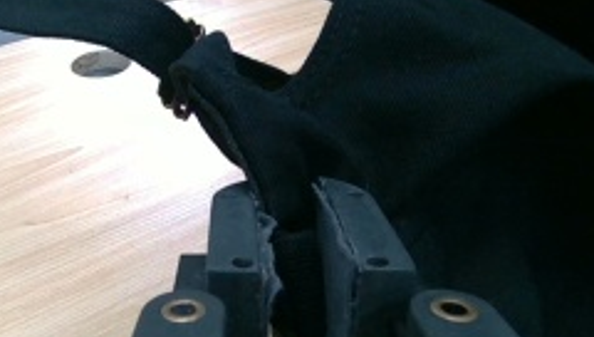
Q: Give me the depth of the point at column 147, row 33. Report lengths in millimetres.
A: 144 millimetres
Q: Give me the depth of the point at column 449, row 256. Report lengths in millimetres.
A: 131 millimetres
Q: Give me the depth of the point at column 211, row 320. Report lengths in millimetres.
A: 67 millimetres
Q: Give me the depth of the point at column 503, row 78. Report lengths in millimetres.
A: 120 millimetres
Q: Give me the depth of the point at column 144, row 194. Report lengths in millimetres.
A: 310 millimetres
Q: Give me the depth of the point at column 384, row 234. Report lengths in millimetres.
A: 88 millimetres
